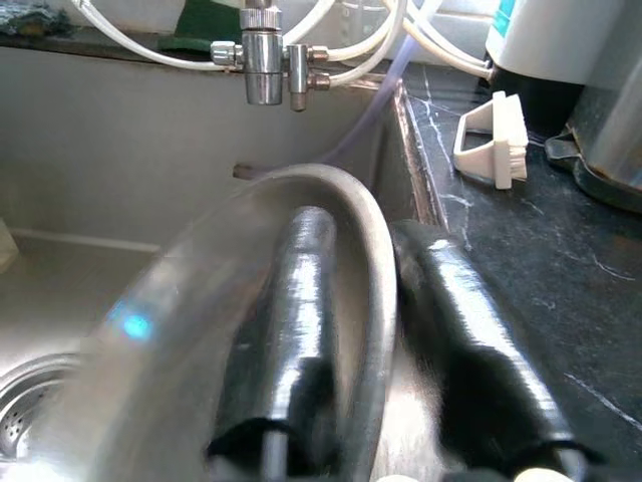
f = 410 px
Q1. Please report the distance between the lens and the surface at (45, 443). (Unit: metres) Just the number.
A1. 0.178

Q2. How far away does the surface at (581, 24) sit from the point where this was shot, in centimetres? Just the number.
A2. 23.3

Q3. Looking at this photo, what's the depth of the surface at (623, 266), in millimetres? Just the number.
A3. 149

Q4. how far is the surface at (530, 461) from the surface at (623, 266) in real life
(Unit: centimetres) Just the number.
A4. 12.1

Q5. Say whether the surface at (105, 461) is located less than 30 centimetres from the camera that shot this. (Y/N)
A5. Y

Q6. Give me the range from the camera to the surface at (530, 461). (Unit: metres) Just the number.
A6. 0.061

